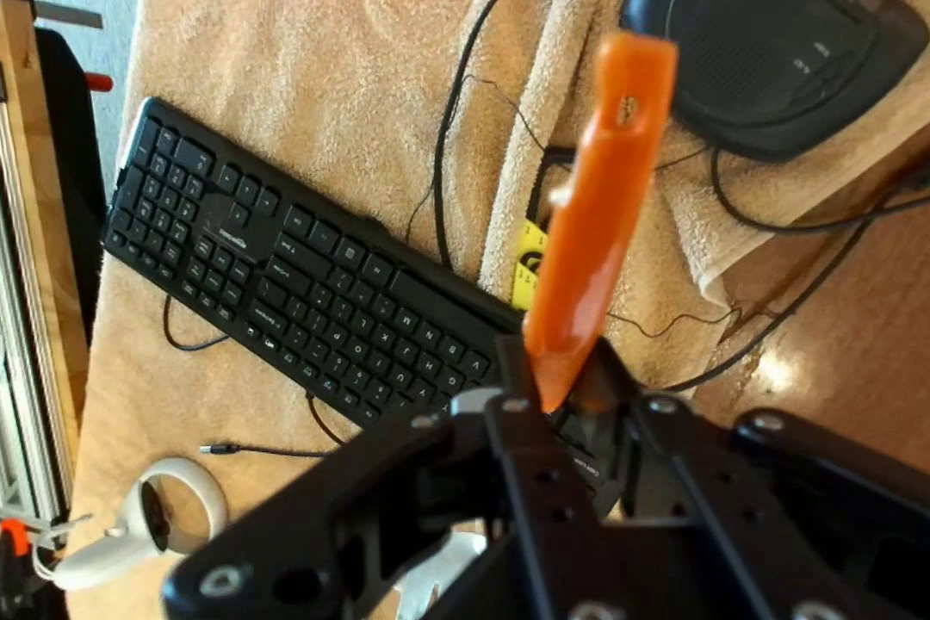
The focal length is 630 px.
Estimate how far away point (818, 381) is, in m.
0.386
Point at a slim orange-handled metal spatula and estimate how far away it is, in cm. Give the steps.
Position in the image: (597, 216)
Edge pixels: (552, 210), (633, 235)
Size in pixels = √((633 − 552)² + (235 − 210)²) = 85 px
Actual size ≈ 1.8 cm
Depth = focal length × actual size ÷ size in pixels = 630 × 1.8 ÷ 85 = 13.3 cm
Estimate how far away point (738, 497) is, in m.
0.092
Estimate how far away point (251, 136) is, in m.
0.478
